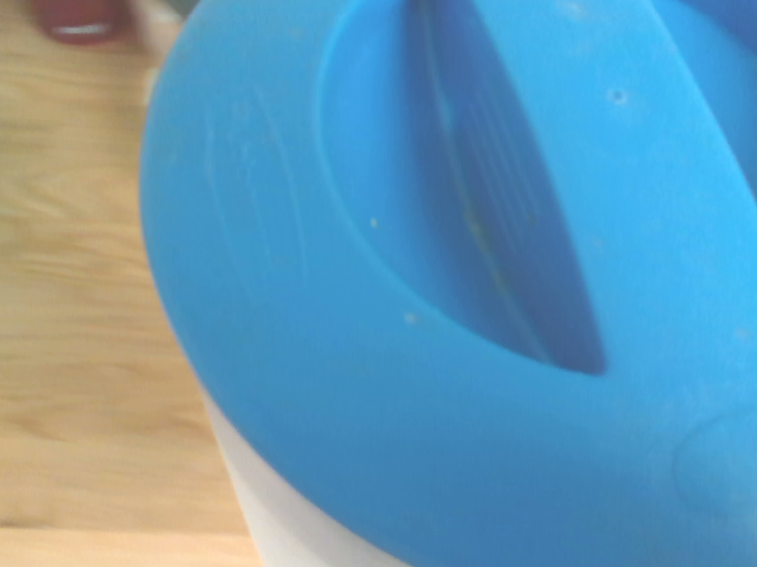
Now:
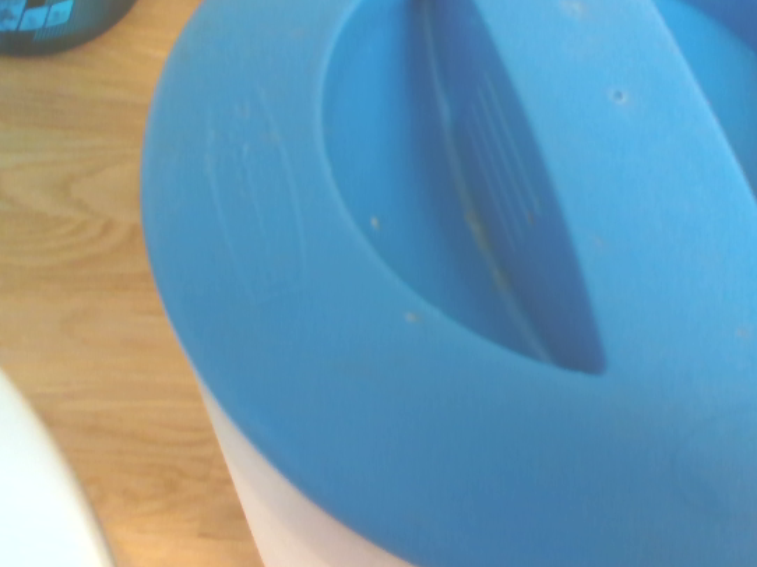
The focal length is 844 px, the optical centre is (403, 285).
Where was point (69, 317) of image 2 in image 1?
out of view
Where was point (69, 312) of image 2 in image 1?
out of view
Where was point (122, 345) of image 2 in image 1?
out of view
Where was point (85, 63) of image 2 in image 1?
out of view
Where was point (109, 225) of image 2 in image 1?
out of view
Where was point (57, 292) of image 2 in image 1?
out of view
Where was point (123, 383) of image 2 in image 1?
out of view
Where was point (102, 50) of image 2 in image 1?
out of view
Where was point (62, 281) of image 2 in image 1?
out of view
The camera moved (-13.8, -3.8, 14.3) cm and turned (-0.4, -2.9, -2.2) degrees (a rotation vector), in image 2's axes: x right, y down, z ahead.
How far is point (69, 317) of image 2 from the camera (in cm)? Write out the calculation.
Same point in image 1: out of view, so can't triangulate
Depth ~ 39.4 cm
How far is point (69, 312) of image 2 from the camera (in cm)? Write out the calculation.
Same point in image 1: out of view, so can't triangulate
Depth ~ 39.5 cm
